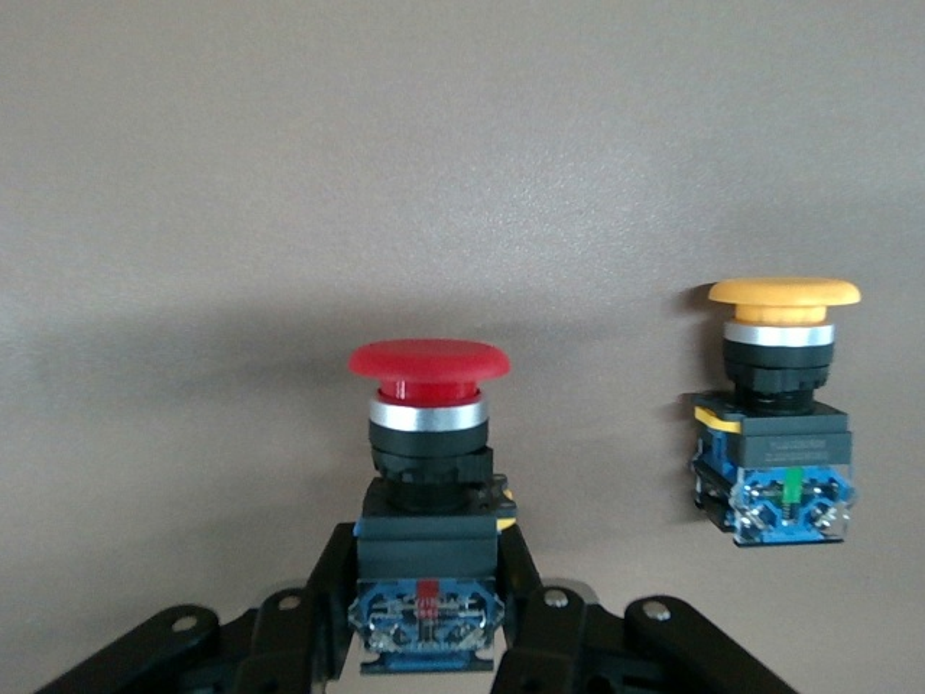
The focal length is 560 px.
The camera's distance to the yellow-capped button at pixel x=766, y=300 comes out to 15 centimetres.
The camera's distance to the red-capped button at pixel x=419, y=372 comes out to 14 centimetres.
